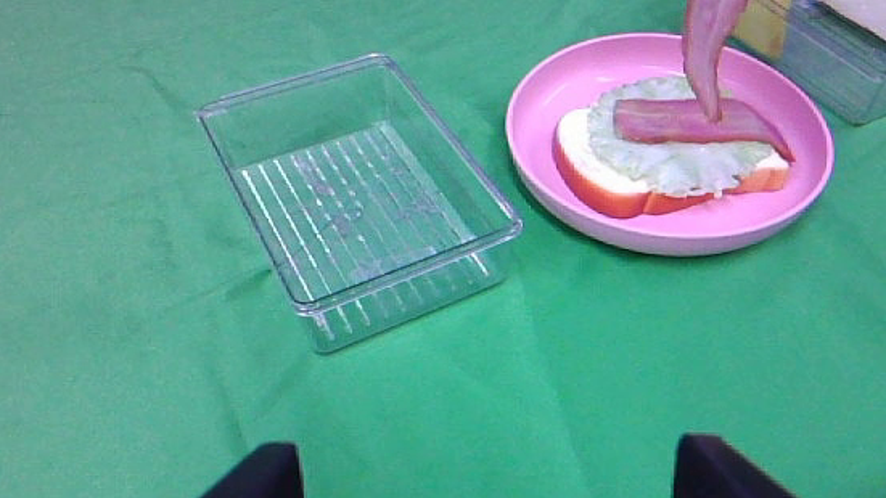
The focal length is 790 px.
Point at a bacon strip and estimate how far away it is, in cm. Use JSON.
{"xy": [650, 121], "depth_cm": 52.6}
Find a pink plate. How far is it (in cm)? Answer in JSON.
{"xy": [568, 81], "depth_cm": 57.9}
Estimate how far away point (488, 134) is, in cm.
56.4
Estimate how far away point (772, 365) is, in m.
0.438
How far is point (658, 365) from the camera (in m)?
0.437
